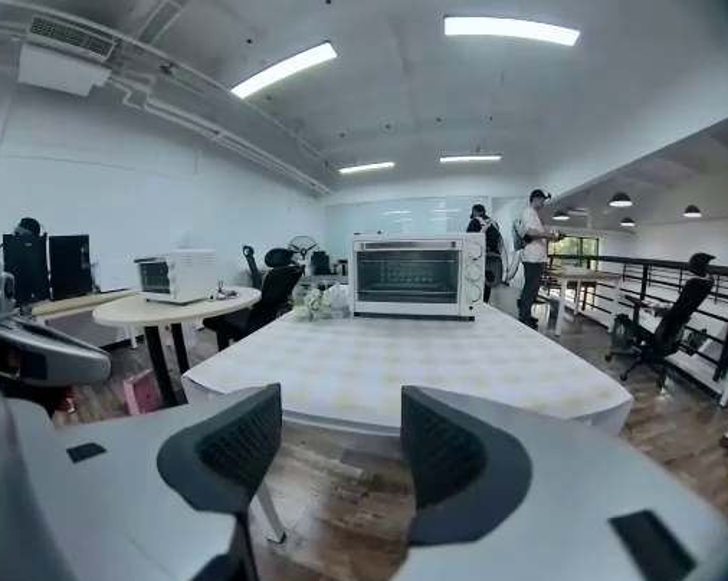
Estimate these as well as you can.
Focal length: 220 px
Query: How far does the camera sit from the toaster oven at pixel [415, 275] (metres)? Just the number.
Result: 0.72
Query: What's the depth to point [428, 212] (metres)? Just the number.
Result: 5.23
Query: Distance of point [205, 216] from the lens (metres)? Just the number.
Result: 2.93
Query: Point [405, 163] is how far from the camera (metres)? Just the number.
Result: 5.31
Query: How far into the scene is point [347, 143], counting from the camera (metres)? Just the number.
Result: 4.95
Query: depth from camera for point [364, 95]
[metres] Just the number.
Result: 3.23
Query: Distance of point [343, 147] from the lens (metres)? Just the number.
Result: 5.10
